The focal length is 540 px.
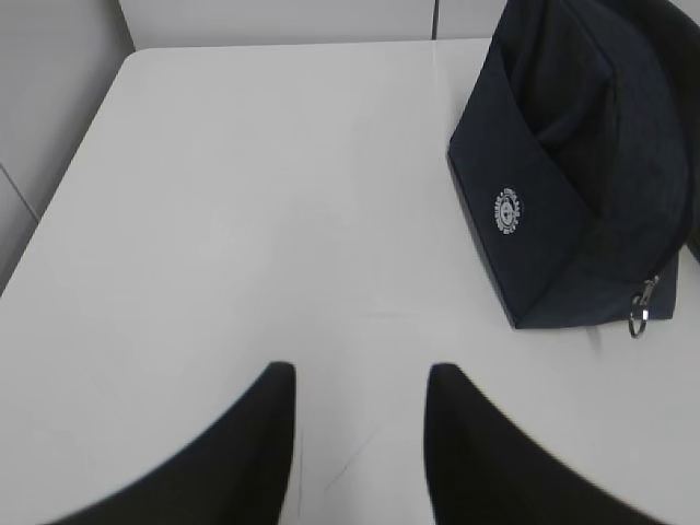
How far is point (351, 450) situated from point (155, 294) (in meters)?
0.168

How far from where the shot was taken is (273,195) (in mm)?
425

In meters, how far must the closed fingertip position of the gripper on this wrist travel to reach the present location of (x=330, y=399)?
0.200

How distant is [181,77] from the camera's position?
536 millimetres

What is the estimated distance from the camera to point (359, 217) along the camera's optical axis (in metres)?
0.408

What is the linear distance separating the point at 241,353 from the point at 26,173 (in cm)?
26.3

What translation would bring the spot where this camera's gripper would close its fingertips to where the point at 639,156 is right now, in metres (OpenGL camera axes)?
(0.134, 0.077, -0.137)

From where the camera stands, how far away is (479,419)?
0.298 ft

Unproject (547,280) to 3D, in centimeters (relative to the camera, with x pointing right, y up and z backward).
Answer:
(11.2, -2.0, -30.6)

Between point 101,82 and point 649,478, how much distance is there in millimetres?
592

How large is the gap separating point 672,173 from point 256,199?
0.917 ft

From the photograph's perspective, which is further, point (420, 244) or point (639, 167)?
point (420, 244)

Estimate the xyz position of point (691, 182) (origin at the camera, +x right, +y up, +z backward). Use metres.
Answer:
(0.162, 0.030, -0.257)

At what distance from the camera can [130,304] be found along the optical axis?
0.358 meters

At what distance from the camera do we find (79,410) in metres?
0.310

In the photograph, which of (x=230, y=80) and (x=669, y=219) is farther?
(x=230, y=80)

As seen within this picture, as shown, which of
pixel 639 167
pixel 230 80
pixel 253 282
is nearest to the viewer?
pixel 639 167

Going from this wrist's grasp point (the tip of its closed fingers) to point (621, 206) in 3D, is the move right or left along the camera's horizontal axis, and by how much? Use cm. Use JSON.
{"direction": "right", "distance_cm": 13.0}

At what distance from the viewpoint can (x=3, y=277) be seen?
0.415 meters

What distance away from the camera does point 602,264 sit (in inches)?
11.26

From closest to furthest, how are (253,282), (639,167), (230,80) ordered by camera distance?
(639,167) → (253,282) → (230,80)

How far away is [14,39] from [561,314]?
1.519 feet

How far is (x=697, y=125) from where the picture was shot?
0.256 m

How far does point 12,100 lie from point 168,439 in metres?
0.310

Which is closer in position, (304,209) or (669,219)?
(669,219)

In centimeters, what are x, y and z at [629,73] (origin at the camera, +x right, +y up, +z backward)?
(13.5, 8.3, -26.2)

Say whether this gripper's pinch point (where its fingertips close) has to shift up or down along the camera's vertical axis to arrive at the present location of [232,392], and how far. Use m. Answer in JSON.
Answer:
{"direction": "down", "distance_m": 0.051}
